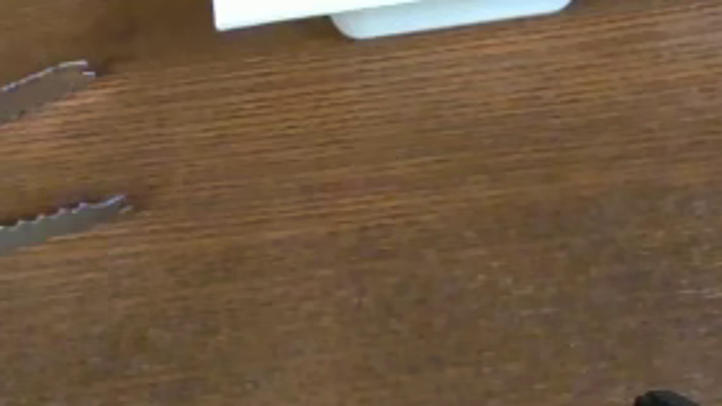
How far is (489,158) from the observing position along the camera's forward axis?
0.651 feet

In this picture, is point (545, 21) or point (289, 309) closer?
point (289, 309)

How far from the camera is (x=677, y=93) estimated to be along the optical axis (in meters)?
0.203

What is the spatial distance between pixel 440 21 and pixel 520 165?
0.041 meters

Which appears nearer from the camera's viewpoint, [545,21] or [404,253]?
[404,253]

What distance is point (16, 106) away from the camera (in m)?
0.206

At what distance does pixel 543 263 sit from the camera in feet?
0.617

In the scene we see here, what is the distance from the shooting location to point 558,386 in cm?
17.8

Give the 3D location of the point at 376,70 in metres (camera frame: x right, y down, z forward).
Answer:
(0.003, -0.033, 0.208)

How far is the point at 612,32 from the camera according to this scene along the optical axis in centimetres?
21.1

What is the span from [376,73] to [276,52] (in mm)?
26

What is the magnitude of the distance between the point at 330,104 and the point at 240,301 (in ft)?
0.176

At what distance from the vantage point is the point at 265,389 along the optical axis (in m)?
0.178

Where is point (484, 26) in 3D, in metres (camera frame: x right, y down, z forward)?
(0.030, -0.044, 0.212)

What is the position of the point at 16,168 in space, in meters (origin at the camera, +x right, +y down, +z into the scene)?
(-0.087, -0.008, 0.200)

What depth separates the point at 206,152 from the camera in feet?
0.657

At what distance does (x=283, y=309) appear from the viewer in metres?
0.185

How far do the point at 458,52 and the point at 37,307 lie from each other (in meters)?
0.118

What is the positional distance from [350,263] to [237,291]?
2.6cm

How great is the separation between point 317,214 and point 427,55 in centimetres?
5.0

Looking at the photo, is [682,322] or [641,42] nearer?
[682,322]
